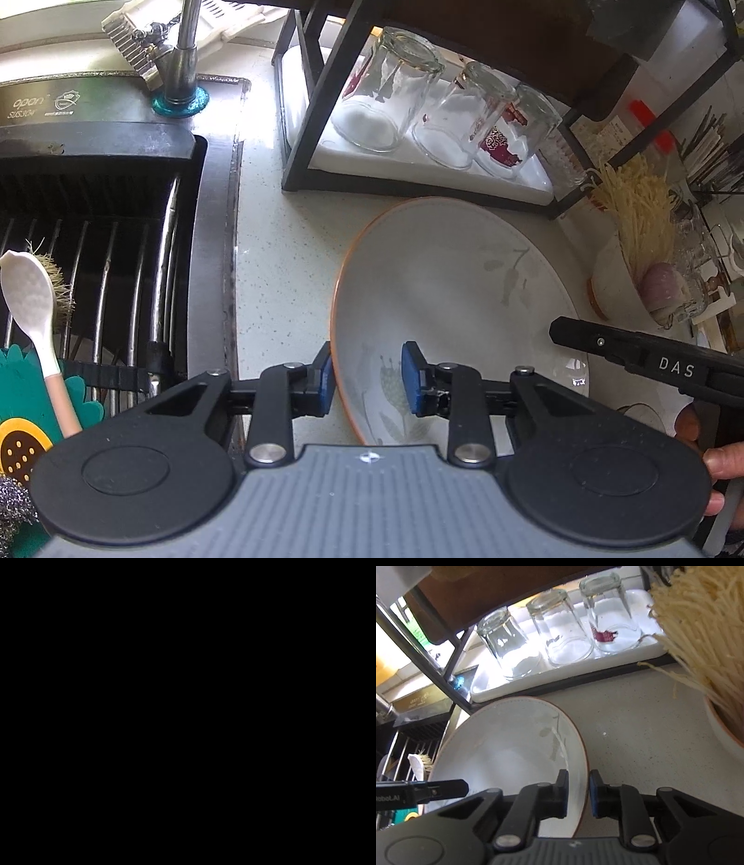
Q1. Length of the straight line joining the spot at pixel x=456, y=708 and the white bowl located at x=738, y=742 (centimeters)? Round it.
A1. Approx. 37cm.

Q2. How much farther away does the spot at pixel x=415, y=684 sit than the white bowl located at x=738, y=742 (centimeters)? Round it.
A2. Approx. 40cm.

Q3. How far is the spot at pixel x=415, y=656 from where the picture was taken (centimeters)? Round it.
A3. Approx. 22cm.

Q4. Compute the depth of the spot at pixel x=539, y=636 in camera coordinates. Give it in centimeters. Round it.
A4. Approx. 30cm.

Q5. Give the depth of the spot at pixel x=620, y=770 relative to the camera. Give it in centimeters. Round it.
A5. Approx. 19cm.

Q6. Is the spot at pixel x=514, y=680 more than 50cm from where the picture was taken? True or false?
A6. False.

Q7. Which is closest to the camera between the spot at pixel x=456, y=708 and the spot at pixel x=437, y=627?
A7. The spot at pixel x=437, y=627.

